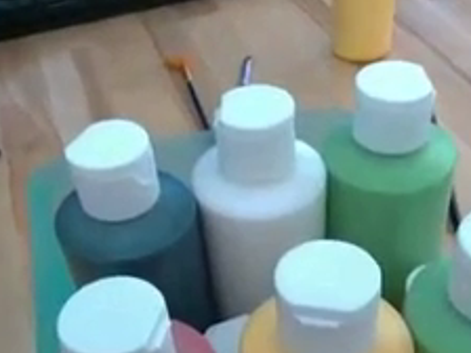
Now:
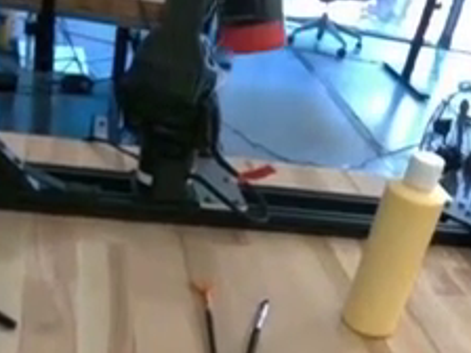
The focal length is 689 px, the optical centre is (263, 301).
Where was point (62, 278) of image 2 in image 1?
[34, 96]
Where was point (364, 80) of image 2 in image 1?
out of view
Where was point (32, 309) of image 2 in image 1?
[12, 133]
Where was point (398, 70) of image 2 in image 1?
out of view
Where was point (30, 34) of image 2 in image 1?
out of view
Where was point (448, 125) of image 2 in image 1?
out of view
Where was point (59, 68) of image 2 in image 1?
out of view
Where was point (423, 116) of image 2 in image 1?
out of view
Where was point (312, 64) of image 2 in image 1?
out of view
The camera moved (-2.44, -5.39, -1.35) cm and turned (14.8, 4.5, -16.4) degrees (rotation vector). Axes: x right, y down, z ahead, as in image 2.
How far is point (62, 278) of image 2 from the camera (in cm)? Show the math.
Same point in image 1: (34, 96)
Lens distortion: small
Corrected for the turn = (34, 96) rotated by (-14.8, -4.5, 16.4) degrees = (28, 213)
Shift in y = 213 - 278 = -65 px
Pixels from centre = 213 - 301 = -88 px
Depth = (focal length × move down - pixels from centre × move ahead) / shift = (689 × (-5.39) - (-88) × (-1.35)) / (-65) = (-3713.71 - 118.8) / (-65) = -3832.51 / (-65) = 59.0 cm
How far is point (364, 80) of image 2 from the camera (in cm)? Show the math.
Same point in image 1: out of view, so can't triangulate
Estimated depth ≈ 445.2 cm
